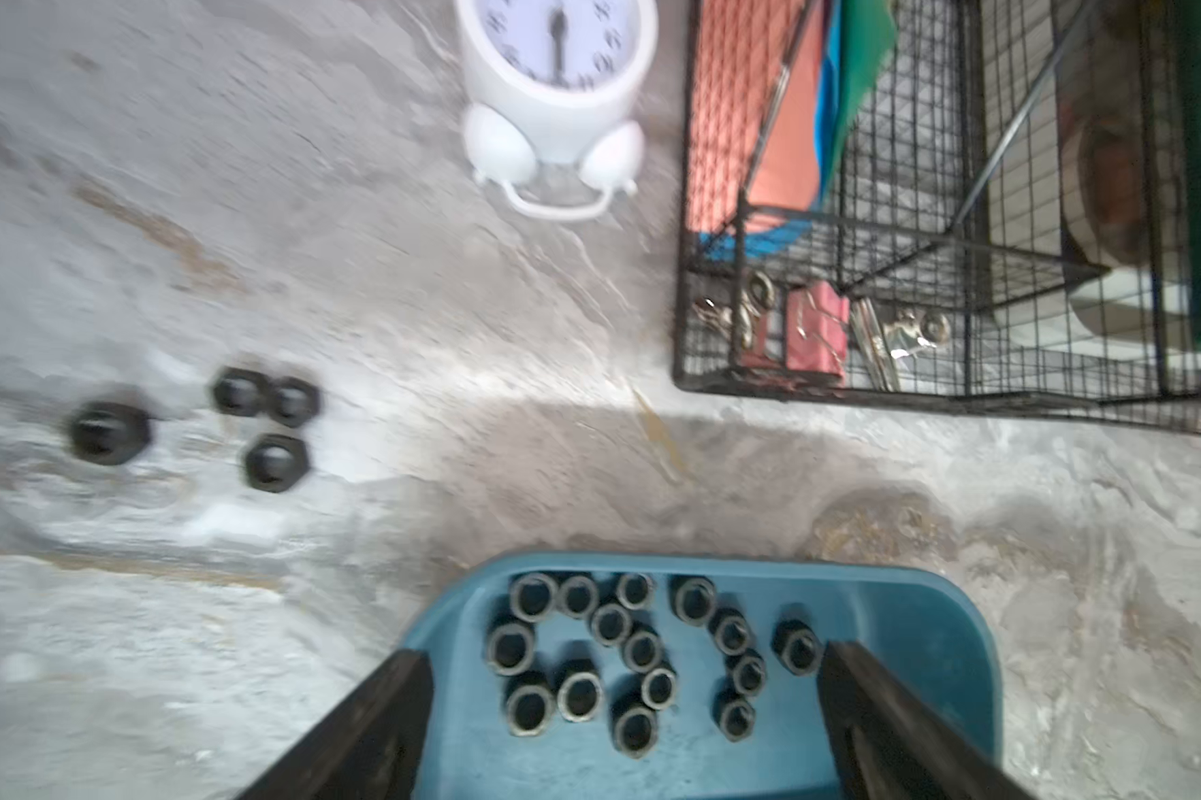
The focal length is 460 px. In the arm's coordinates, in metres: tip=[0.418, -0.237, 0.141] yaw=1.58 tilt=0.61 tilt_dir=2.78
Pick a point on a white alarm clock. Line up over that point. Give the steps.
White alarm clock: pixel (558, 44)
Going straight down, the gripper lands at: (561, 540)
Gap right in the image ~ -0.005 m
Gap up in the image ~ 0.206 m
Image right, in the arm's axes = (cos(yaw), sin(yaw)) = (cos(1.58), sin(1.58)) = (-0.009, 1.000)
Image up, in the arm's axes = (-sin(yaw), cos(yaw)) = (-1.000, -0.009)
Move = gap right * image right + gap up * image up = -0.005 * (-0.009, 1.000) + 0.206 * (-1.000, -0.009) = (-0.206, -0.007) m
Goal = tip + move = (0.418, -0.237) + (-0.206, -0.007) = (0.212, -0.244) m
Distance to move = sqrt((-0.206)**2 + (-0.007)**2) = 0.206 m
Lined up before the move (within 0.02 m)? 0.206 >= 0.02, so no
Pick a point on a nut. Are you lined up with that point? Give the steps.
Nut: pixel (240, 387)
Going straight down, the gripper lands at: (561, 540)
Gap right in the image ~ -0.131 m
Gap up in the image ~ 0.066 m
Image right, in the arm's axes = (cos(yaw), sin(yaw)) = (cos(1.58), sin(1.58)) = (-0.009, 1.000)
Image up, in the arm's axes = (-sin(yaw), cos(yaw)) = (-1.000, -0.009)
Move = gap right * image right + gap up * image up = -0.131 * (-0.009, 1.000) + 0.066 * (-1.000, -0.009) = (-0.065, -0.132) m
Goal = tip + move = (0.418, -0.237) + (-0.065, -0.132) = (0.353, -0.369) m
Distance to move = sqrt((-0.065)**2 + (-0.132)**2) = 0.147 m
Lined up (within 0.02 m)? 0.147 >= 0.02, so no
